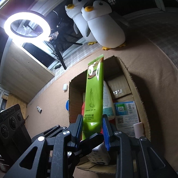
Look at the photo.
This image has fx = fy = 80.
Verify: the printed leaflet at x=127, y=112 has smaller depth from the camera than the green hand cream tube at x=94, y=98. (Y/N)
N
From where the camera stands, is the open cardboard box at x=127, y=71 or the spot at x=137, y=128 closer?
the spot at x=137, y=128
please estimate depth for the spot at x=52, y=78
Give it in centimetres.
55.1 cm
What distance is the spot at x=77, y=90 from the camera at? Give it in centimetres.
28.5 cm
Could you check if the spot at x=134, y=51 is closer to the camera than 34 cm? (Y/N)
Y
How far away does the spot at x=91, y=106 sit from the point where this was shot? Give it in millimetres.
125 mm
